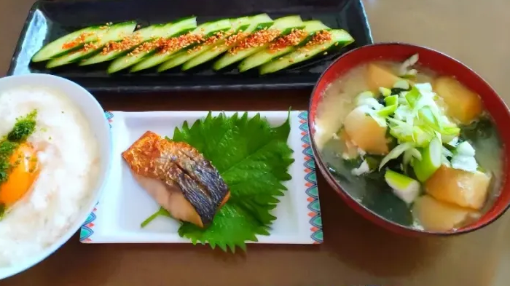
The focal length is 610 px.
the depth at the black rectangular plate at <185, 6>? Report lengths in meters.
0.425 meters

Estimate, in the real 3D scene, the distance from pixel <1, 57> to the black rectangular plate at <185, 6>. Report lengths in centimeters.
13.0 centimeters

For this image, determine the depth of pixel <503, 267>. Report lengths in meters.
0.311 meters

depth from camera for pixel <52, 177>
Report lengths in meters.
0.316 meters

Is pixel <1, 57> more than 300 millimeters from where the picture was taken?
yes

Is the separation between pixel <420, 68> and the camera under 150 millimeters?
no

